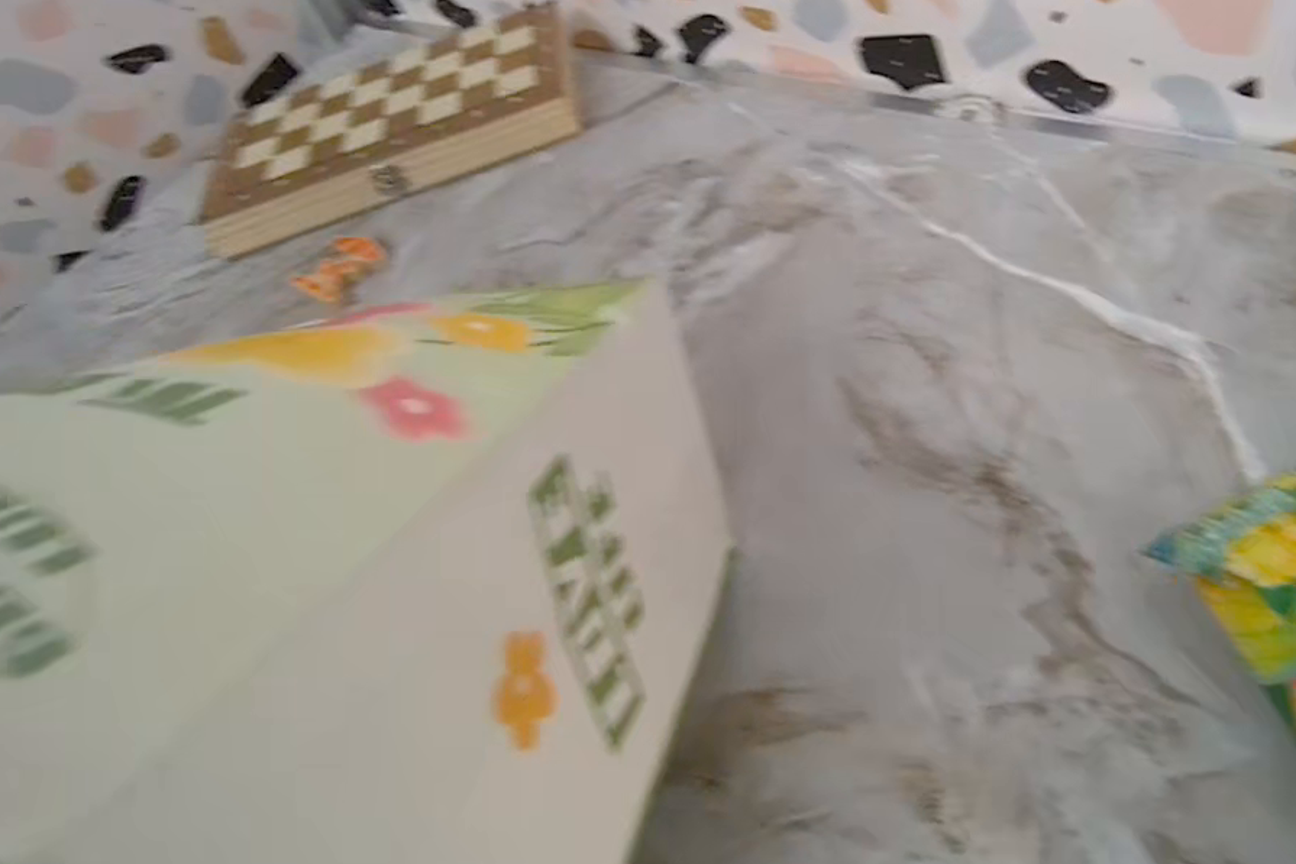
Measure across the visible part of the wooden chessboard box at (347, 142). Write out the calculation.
True size ≈ 24.5 cm
Endpoints: (207, 193), (570, 64)
Apparent size = √((570 - 207)² + (193 - 64)²) = 385 px
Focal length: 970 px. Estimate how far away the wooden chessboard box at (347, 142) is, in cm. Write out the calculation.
Depth = focal length · true size / apparent size = 970 · 24.5 / 385 = 61.7 cm
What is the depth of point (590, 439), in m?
0.267
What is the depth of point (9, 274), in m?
0.698
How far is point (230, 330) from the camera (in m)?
0.567
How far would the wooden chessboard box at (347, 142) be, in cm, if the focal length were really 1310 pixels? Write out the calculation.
Depth = focal length · true size / apparent size = 1310 · 24.5 / 385 = 83.4 cm
